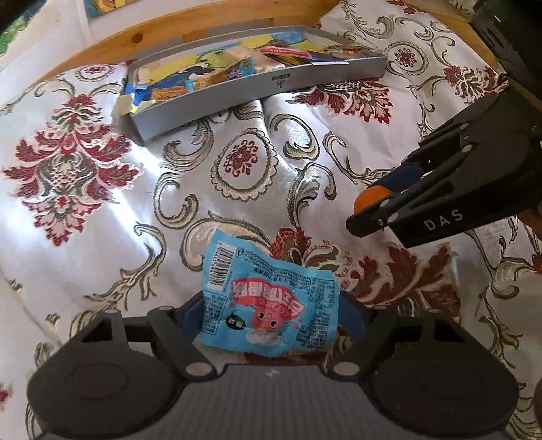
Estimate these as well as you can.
From the lens, point [367, 278] is about 18.5 cm away.
The photo places point [239, 165] at a depth of 21.4 cm.
Point [306, 239] is farther from the camera than point [233, 331] by 7.8 cm.
The depth at point [472, 236] is 14.7 cm.
Looking through the camera, point [254, 298] is about 13.6 cm away.
The distance from the camera to point [211, 261] is 14.2 cm.
